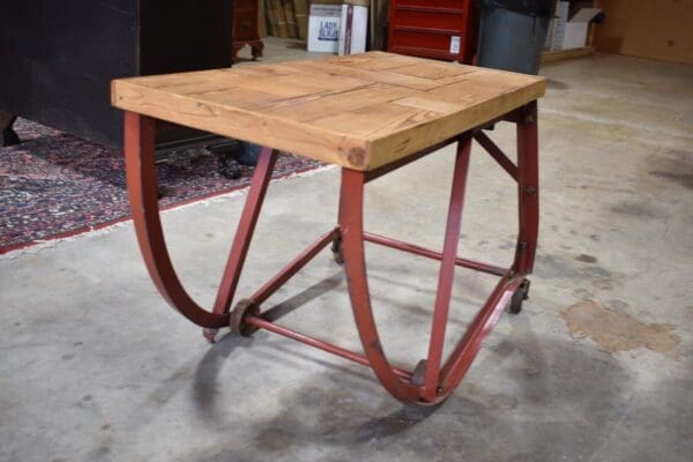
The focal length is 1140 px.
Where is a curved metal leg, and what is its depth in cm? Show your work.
Pixel: (363, 298)
Edge pixels: (365, 173), (404, 400)
Apparent span = √((404 − 365)² + (400 − 173)²) = 230 px
Physical span ≈ 39.3 cm
Depth = focal length × physical span / apparent span = 1140 × 39.3 / 230 = 194.8 cm
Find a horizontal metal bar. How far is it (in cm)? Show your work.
Pixel: (318, 343)
Edge pixels: (244, 318), (410, 377)
Apparent span = √((410 − 244)² + (377 − 318)²) = 176 px
Physical span ≈ 34.5 cm
Depth = focal length × physical span / apparent span = 1140 × 34.5 / 176 = 223.5 cm
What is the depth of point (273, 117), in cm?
182.4
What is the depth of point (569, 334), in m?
2.58
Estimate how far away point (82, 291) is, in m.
2.57
